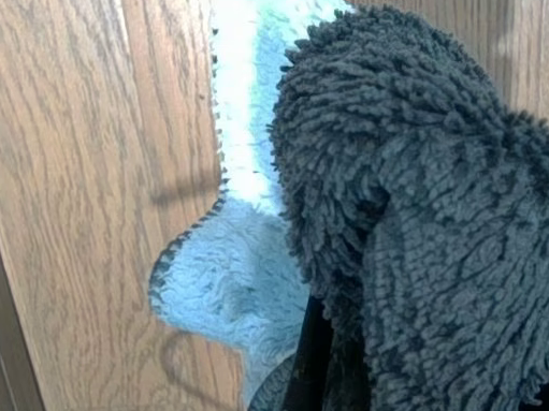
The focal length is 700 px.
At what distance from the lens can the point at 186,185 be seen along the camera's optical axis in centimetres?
48.3

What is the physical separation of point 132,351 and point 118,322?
0.082ft

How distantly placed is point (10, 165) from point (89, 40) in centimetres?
10.2

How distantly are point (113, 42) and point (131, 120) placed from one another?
4.9 centimetres

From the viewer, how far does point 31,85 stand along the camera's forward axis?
47.2cm

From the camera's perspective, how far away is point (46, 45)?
1.519 ft

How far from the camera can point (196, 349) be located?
52.2 cm

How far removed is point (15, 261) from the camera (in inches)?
20.22

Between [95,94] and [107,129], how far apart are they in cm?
2.3

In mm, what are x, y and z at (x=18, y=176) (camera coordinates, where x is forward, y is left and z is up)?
(493, 168, 17)

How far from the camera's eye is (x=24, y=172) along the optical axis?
1.611 feet

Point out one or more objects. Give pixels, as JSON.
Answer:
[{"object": "cloth", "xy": [442, 236]}]

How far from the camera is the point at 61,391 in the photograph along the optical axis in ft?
1.792

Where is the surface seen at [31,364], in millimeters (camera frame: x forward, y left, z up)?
(541, 181, -121)

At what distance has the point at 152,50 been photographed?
45.7cm
